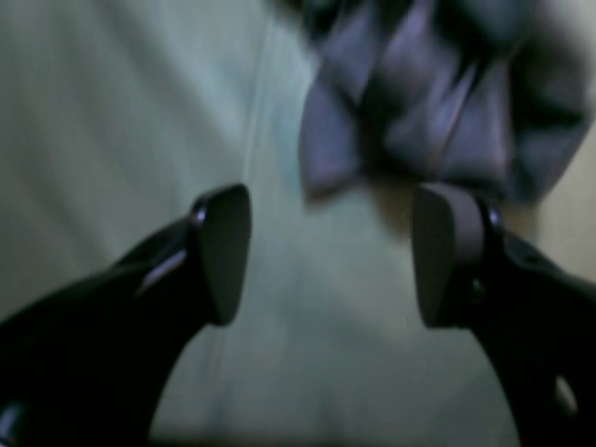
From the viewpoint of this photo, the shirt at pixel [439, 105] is 25.6 centimeters away.
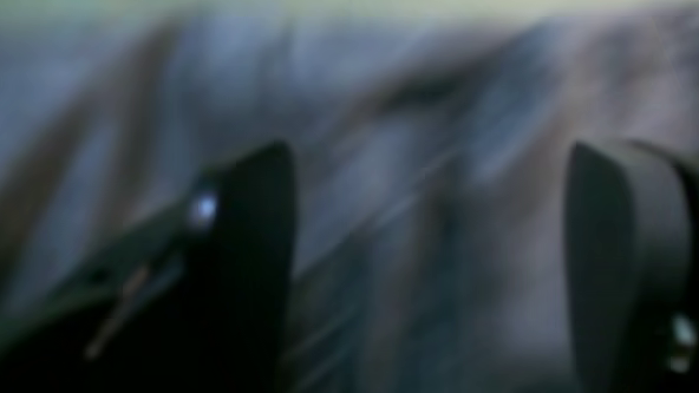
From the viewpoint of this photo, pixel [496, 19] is 24.5 centimeters away.
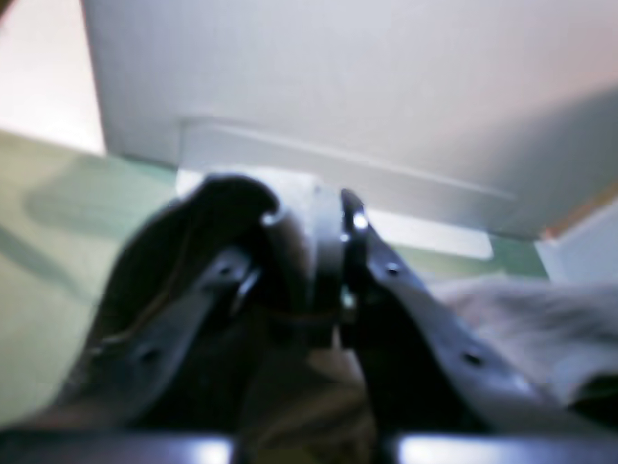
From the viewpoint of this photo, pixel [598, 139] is 53.5 centimeters away.
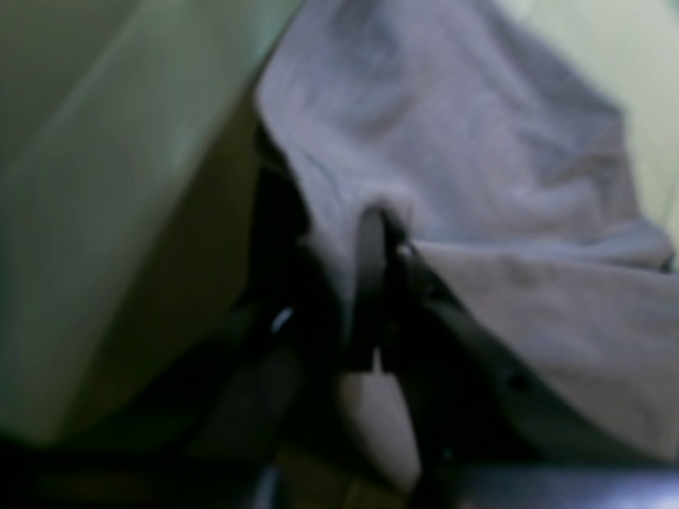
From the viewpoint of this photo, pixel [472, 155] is 28.6 centimeters away.
